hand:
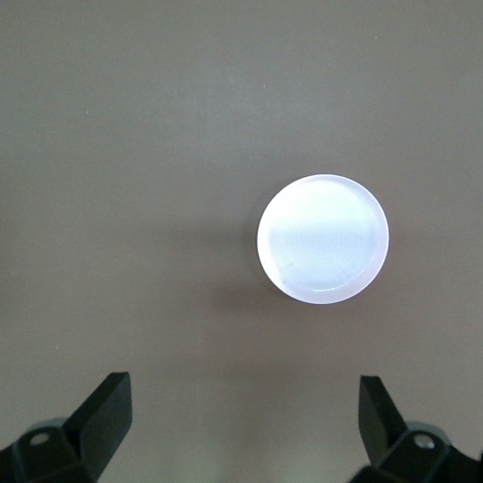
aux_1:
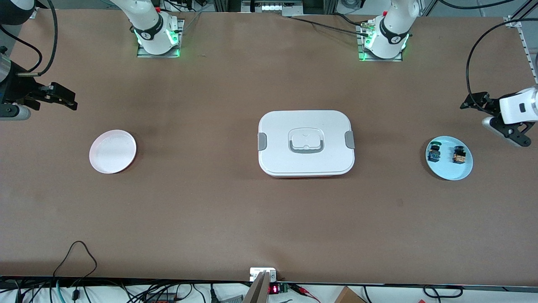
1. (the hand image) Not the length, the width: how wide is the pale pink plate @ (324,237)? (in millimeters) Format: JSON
{"answer_mm": 188}
